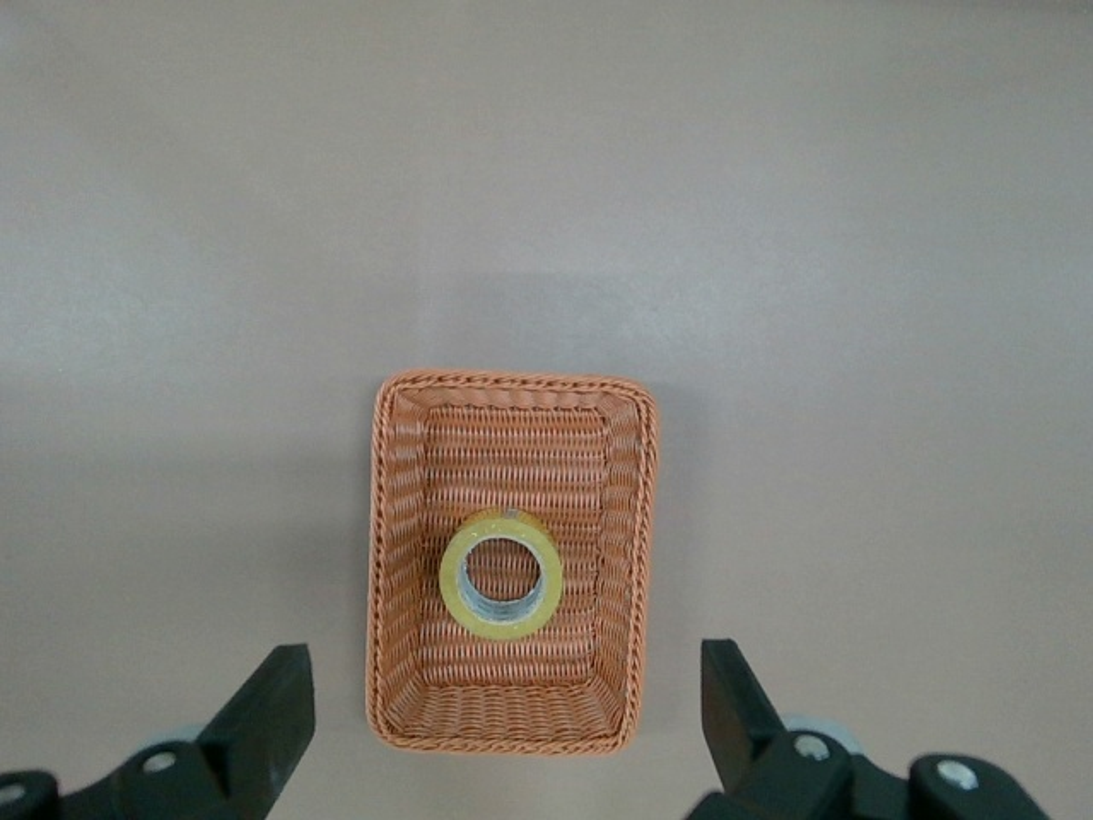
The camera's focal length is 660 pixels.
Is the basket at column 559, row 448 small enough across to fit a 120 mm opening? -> no
